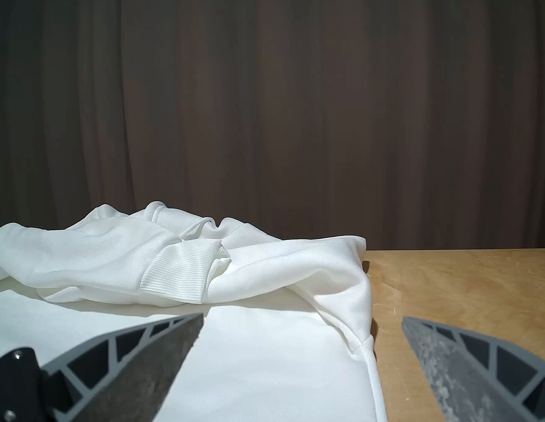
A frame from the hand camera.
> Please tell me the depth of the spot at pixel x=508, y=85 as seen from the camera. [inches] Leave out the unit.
32.2
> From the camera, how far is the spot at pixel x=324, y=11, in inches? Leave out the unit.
34.9
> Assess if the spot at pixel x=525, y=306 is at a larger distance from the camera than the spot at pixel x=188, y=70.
no
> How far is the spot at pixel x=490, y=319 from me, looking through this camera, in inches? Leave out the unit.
9.7
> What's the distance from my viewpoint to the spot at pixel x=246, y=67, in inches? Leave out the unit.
37.8
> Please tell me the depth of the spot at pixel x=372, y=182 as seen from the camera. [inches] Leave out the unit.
38.4
